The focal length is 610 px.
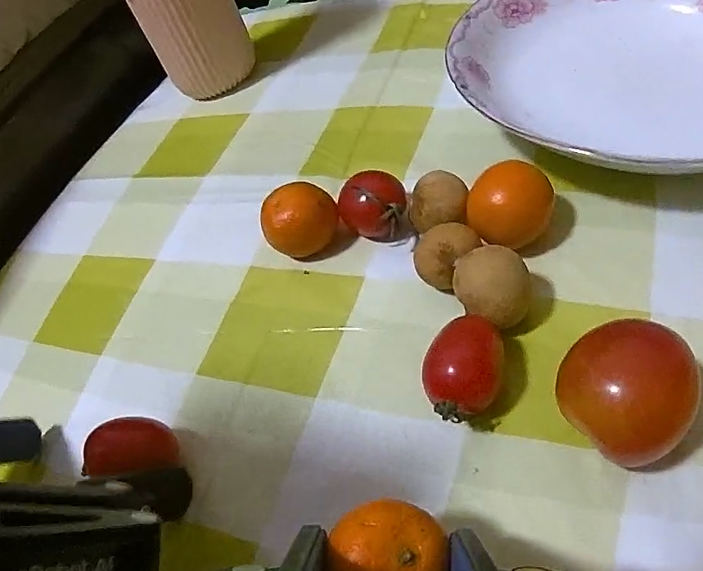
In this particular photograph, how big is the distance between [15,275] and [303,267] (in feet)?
0.616

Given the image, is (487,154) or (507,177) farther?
(487,154)

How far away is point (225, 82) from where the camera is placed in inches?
14.23

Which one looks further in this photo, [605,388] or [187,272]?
[187,272]

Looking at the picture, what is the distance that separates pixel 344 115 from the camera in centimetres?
31.7

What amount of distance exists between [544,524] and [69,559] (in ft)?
0.430

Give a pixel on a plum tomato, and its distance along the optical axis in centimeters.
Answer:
(463, 366), 18.3 centimeters

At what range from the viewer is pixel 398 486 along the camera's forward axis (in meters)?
0.186

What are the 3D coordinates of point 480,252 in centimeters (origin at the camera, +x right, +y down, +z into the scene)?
(4.3, -1.2, 20.3)

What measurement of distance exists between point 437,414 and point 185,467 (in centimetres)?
9.1

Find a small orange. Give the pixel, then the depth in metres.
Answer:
[388,570], 0.116 metres

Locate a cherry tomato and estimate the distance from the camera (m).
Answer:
(373, 204), 0.241 m

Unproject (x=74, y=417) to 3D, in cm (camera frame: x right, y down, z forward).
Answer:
(-12.1, 5.3, 24.1)

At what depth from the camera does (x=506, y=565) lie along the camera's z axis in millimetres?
160

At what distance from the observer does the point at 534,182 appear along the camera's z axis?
8.53 inches

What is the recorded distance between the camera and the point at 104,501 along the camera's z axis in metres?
0.135

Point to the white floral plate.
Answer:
(637, 71)

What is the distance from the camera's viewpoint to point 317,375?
0.221 metres

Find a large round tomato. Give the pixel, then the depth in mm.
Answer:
[629,393], 149 mm

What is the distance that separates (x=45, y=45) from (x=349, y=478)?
35.9cm

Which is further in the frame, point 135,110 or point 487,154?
point 135,110

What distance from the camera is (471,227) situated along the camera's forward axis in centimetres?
22.8
